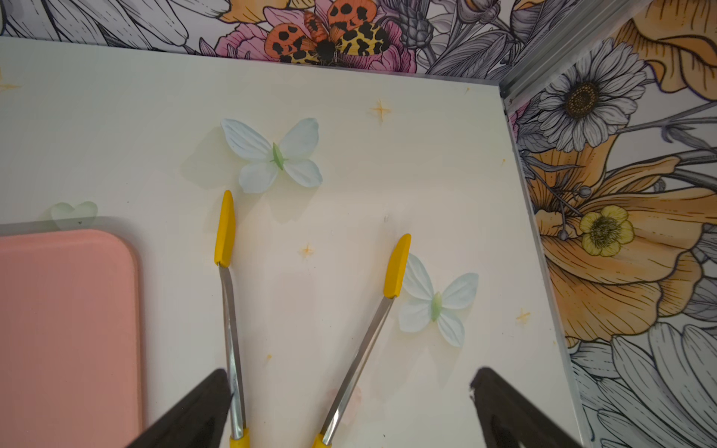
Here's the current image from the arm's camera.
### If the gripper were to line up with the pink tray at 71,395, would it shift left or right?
Left, that's it.

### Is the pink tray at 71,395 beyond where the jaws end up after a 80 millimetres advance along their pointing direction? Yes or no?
no

